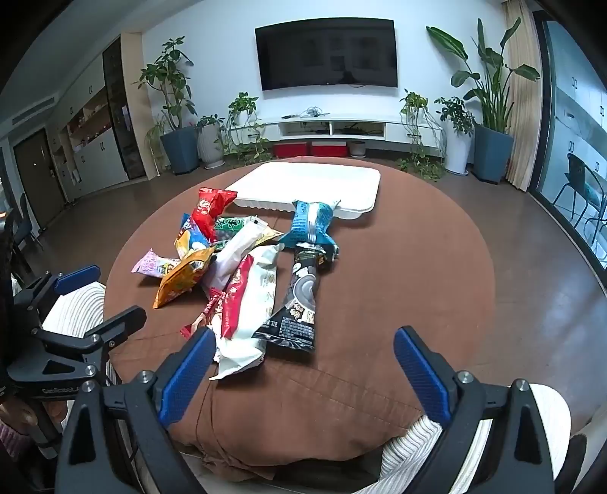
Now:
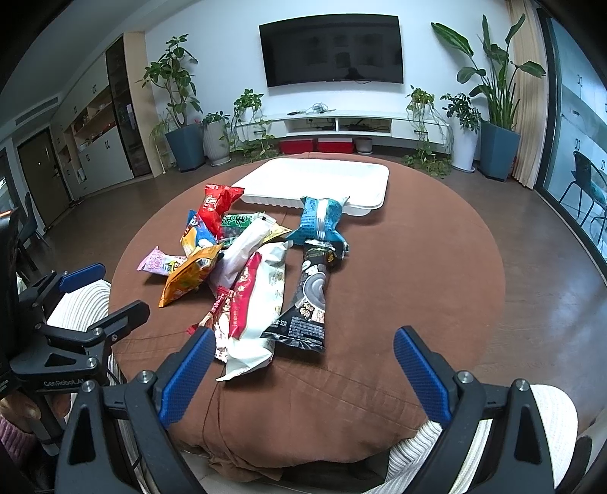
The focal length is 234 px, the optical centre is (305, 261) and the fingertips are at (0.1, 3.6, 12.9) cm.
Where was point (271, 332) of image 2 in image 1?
[262, 332]
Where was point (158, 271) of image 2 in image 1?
[152, 273]
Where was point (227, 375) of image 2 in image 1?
[220, 374]
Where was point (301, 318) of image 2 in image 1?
[291, 319]
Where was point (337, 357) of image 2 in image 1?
[327, 357]
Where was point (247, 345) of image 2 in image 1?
[238, 345]
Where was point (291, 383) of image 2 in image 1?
[282, 383]
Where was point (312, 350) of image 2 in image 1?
[302, 350]
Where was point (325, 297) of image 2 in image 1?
[315, 298]
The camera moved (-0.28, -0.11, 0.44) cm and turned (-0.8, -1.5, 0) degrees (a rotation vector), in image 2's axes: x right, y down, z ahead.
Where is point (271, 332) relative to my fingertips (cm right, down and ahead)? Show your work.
In image 1: (262, 332)
Lens distortion: small
Corrected for the turn = (262, 332) rotated by (0.8, 1.5, 0) degrees = (268, 328)
Shift in y = 328 - 332 = -4 px, too small to triangulate
Depth ≈ 17.9 cm
Right of the camera ≈ -2.7 cm
Down from the camera ≈ 5.6 cm
From the fingertips = (right, down, depth) - fingertips = (-2.7, 5.6, 17.9) - (0.1, 3.6, 12.9) = (-2.8, 2.0, 5.0) cm
Would closing now pinch that exact spot? no
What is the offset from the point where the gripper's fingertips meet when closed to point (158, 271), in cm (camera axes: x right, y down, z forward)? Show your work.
In image 1: (152, 273)
Lens distortion: too large to triangulate
Depth ≈ 26.3 cm
Right of the camera ≈ -19.4 cm
Down from the camera ≈ 1.2 cm
From the fingertips = (right, down, depth) - fingertips = (-19.4, 1.2, 26.3) - (0.1, 3.6, 12.9) = (-19.5, -2.4, 13.4) cm
Would closing now pinch that exact spot? no
